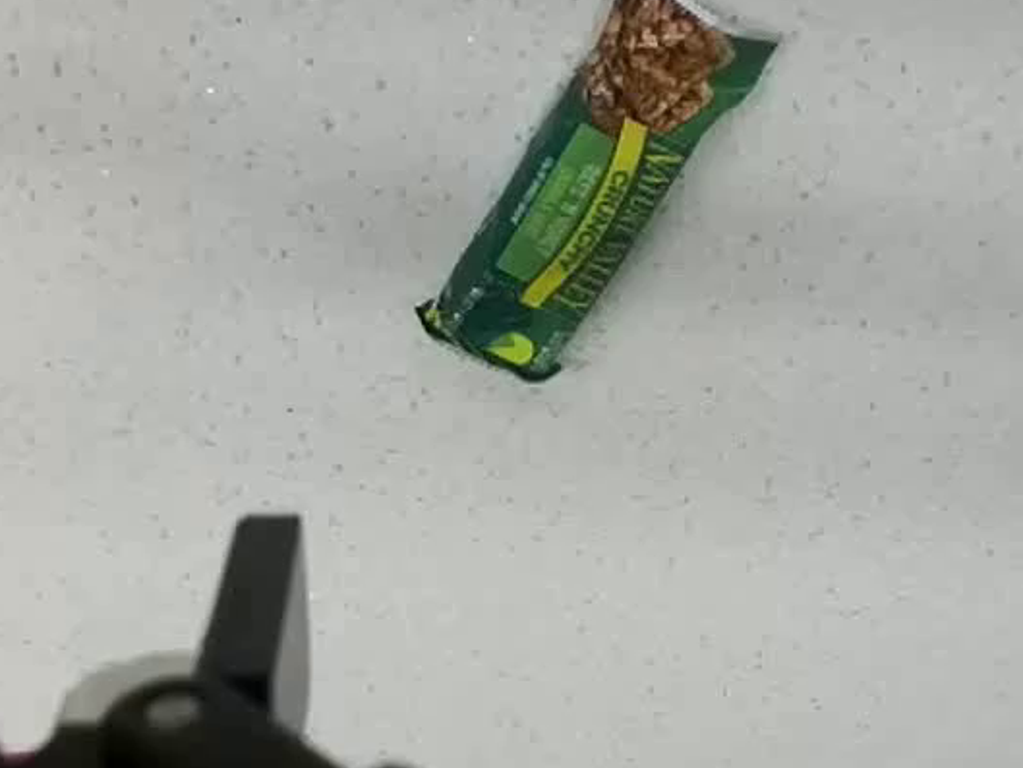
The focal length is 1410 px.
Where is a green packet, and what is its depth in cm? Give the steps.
Pixel: (677, 62)
Edges: (485, 359), (704, 10)
Span in pixels = sqrt((704 - 485)**2 + (359 - 10)**2) = 412 px
Physical span ~ 12.4 cm
Distance = focal length * physical span / span in pixels = 1410 * 12.4 / 412 = 42.4 cm
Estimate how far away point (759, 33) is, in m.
0.414
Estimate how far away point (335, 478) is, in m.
0.504
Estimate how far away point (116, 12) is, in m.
0.407
